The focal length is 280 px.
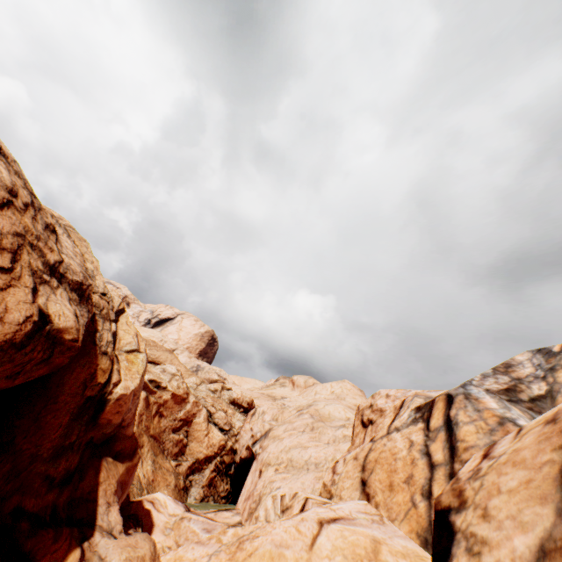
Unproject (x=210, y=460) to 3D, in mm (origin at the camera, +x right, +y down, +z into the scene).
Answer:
(-6666, 16935, 26500)

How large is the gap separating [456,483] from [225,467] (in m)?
27.0

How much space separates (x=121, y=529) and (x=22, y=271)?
8.71 m

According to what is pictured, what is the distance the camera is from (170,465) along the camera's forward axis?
24.0 metres

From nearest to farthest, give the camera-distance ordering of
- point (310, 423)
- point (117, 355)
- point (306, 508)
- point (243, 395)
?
point (117, 355) → point (306, 508) → point (310, 423) → point (243, 395)

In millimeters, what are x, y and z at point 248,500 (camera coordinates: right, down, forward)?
(-2073, 14168, 18172)

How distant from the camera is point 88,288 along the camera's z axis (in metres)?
9.12

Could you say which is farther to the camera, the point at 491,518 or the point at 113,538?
the point at 113,538

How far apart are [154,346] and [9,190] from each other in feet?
122

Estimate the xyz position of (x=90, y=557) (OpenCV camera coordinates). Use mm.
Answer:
(-4986, 7210, 7336)

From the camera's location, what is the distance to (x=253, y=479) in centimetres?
1988

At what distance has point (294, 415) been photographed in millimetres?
25750

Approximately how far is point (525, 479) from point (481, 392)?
922cm

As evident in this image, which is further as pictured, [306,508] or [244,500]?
[244,500]

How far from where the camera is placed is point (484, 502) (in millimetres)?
4848

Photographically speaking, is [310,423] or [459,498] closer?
[459,498]

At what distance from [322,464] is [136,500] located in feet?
38.3

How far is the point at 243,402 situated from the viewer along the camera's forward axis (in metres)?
32.9

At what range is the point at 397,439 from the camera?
46.0 feet

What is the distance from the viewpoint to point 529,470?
4465 mm

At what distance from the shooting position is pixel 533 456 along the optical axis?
4.58 m

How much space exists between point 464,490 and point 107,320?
12.4m

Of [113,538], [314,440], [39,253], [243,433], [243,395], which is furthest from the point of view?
[243,395]
